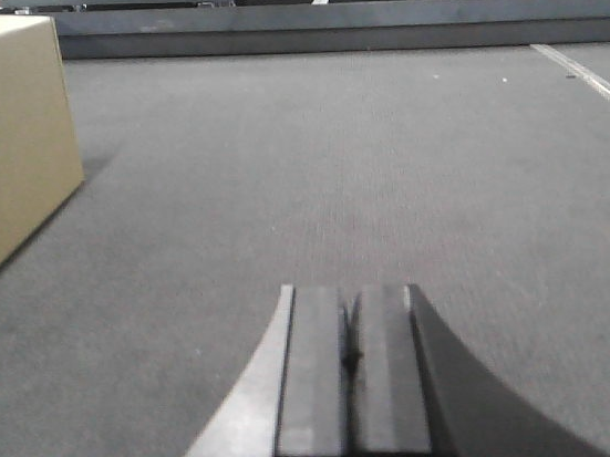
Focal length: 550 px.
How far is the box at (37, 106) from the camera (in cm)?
43.6
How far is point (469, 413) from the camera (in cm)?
7.4
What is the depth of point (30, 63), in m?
0.418
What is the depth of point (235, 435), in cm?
7.4
